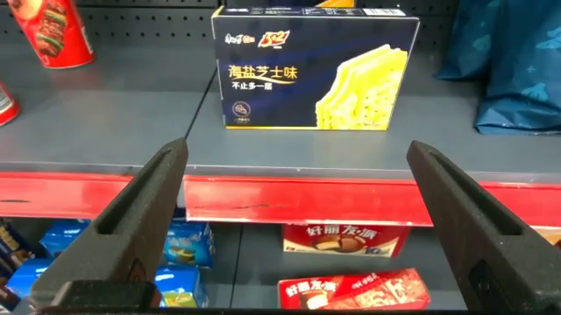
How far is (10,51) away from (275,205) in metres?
0.51

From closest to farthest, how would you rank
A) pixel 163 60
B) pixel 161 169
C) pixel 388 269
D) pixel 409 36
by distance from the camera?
pixel 161 169 → pixel 409 36 → pixel 163 60 → pixel 388 269

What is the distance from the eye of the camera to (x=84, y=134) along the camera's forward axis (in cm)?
28.3

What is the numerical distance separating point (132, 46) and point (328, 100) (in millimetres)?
379

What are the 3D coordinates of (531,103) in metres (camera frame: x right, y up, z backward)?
(0.245, 0.052, -0.272)

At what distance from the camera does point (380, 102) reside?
271mm

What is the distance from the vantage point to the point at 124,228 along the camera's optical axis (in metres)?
0.07

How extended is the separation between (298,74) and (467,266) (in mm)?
205

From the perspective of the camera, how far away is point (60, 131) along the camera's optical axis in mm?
286

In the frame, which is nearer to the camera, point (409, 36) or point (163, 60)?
point (409, 36)

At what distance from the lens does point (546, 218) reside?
24.4 centimetres

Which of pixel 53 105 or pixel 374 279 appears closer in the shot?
pixel 53 105

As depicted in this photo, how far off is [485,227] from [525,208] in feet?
0.75

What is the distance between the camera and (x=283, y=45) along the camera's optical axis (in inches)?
9.39

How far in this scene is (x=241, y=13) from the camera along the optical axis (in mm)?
233

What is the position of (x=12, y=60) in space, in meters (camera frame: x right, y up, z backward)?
(-0.396, 0.143, -0.417)

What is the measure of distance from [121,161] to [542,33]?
15.83 inches

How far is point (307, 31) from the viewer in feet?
0.76

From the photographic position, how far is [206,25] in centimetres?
45.8

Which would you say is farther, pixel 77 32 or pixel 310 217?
pixel 77 32

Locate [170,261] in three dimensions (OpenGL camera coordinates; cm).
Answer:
(-23.6, -22.7, -61.3)

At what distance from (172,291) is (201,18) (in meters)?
0.45

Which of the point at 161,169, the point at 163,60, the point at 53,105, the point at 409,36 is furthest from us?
the point at 163,60
